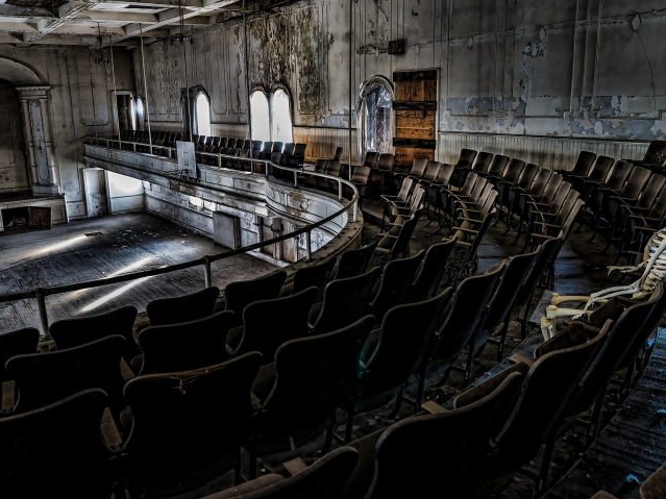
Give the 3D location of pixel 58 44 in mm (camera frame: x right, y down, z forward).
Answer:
(-11841, -8869, 23121)

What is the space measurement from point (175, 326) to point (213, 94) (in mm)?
19113

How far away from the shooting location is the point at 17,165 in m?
25.0

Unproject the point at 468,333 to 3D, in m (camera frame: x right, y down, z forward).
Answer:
(0.83, 0.52, 3.37)

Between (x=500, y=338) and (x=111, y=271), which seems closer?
(x=500, y=338)

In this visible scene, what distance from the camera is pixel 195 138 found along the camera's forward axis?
2117 cm

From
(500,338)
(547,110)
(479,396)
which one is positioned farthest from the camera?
(547,110)

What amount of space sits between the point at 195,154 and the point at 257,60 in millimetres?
3994

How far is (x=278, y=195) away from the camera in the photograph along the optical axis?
40.5 feet

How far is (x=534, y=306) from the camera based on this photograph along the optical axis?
5.14 meters

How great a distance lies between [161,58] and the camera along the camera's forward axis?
78.6 ft

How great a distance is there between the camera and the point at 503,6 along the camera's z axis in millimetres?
10302

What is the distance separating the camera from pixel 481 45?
426 inches

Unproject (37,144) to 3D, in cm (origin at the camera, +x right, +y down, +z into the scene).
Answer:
(-1323, -471, 2390)

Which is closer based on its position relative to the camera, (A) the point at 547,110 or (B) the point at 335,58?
(A) the point at 547,110

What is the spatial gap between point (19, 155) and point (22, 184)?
1.37 metres

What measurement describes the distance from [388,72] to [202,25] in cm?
981

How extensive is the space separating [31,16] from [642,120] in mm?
16606

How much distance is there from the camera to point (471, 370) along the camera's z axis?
3876mm

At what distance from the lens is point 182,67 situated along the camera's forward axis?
22.3 meters

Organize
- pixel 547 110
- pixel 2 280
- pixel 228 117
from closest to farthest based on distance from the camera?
pixel 547 110, pixel 2 280, pixel 228 117

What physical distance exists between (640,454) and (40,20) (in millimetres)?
21635

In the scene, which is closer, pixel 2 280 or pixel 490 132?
pixel 490 132
